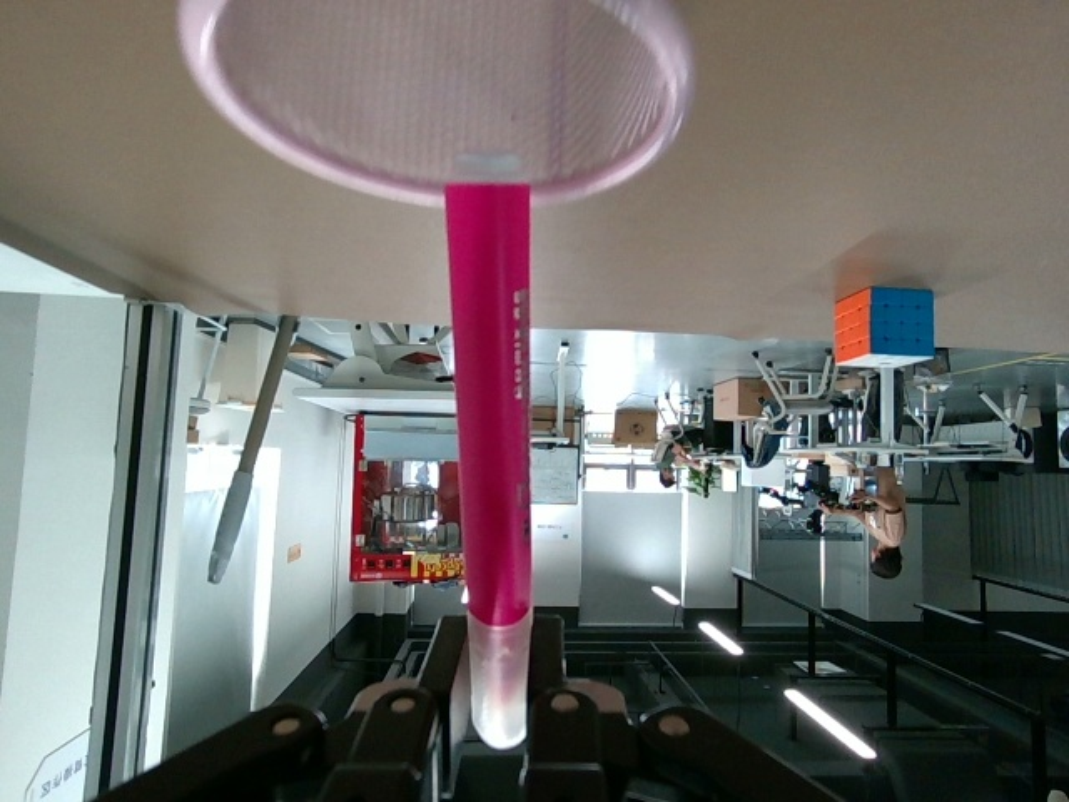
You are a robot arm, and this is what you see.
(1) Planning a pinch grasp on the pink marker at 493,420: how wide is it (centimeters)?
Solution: 1.3 cm
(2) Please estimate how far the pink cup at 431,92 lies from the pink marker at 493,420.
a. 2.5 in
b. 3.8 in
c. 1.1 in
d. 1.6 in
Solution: a
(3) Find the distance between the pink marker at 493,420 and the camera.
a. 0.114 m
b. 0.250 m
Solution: a
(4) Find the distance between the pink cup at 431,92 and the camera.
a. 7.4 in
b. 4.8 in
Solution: b
